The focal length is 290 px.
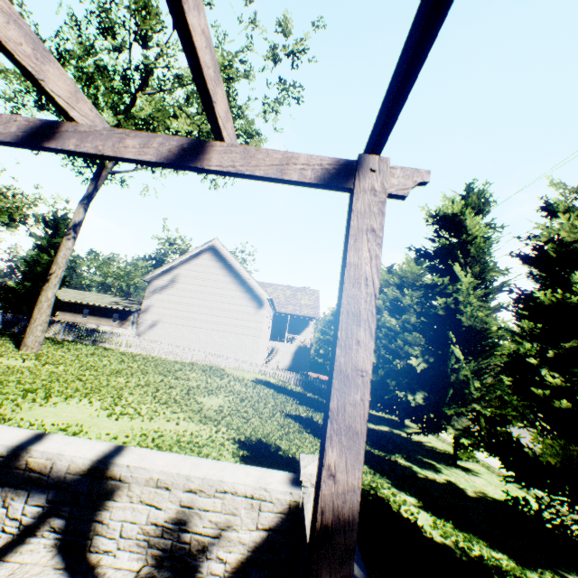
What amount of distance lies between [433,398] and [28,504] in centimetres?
1145

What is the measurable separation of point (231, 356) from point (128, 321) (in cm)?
3182

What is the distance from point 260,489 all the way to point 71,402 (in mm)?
7356

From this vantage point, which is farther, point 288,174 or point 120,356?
point 120,356

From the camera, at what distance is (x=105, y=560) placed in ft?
8.30

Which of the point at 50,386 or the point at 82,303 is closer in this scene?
the point at 50,386

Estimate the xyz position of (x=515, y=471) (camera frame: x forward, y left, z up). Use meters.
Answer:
(6.88, -5.39, -4.36)

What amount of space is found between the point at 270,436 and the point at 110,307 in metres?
48.2

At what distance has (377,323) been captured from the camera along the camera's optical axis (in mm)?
22469

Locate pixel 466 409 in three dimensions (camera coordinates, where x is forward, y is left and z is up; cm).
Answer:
(1136, -698, -474)

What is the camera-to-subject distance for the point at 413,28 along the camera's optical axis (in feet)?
3.20

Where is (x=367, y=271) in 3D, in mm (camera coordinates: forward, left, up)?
(1329, -359, 81)

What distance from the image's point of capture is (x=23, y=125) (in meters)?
1.54

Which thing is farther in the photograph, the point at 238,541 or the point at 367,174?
the point at 238,541

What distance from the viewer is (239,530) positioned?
2.61 metres

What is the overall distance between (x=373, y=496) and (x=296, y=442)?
8.69ft

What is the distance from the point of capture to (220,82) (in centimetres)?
133

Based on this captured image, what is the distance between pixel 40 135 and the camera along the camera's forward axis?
5.02 ft

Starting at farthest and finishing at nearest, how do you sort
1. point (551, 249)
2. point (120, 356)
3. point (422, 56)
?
1. point (120, 356)
2. point (551, 249)
3. point (422, 56)

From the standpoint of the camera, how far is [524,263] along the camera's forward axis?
8156 mm

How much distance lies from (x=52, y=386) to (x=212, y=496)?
8463 millimetres

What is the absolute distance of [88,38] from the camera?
418 inches

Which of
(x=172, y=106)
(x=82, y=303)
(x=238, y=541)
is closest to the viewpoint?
(x=238, y=541)
